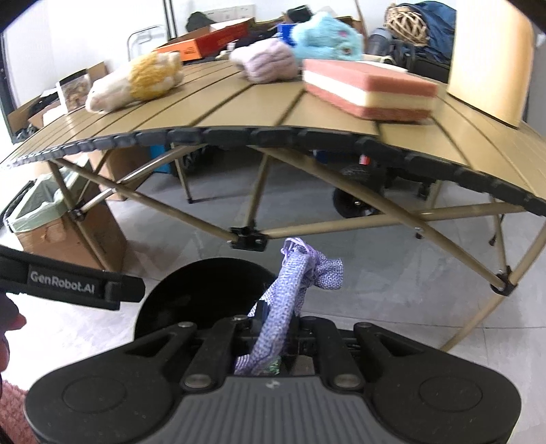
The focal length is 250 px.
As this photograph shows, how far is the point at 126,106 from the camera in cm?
24.8

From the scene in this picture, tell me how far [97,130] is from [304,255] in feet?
0.767

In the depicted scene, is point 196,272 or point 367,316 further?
point 367,316

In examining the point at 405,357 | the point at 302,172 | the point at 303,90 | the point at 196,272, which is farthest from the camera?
the point at 302,172

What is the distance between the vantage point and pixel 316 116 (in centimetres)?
14.6

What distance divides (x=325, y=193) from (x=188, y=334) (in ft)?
2.954

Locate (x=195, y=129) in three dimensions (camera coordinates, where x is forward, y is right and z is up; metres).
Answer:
(0.144, -0.051, 0.074)

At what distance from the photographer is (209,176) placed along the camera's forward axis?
1036 mm

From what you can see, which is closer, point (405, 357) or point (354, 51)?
point (405, 357)

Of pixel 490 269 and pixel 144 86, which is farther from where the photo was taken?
pixel 490 269

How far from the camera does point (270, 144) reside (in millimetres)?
139

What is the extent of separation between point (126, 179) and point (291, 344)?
1.129ft

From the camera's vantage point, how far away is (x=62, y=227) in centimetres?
43.5

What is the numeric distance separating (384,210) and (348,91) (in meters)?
0.133

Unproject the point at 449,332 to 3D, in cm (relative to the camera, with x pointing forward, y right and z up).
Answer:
(52.3, 45.8, -22.4)

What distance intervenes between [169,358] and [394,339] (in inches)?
2.84

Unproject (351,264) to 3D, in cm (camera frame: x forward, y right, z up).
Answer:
(69.3, 21.5, -5.0)

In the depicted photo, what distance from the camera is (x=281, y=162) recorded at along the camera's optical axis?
3.573ft

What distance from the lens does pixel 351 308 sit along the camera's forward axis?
0.600m

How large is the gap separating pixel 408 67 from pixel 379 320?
63.6 centimetres

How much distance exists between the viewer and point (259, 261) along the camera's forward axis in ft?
2.349

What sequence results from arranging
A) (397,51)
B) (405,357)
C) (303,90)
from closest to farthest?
(405,357) < (303,90) < (397,51)

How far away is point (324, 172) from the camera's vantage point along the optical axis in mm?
227
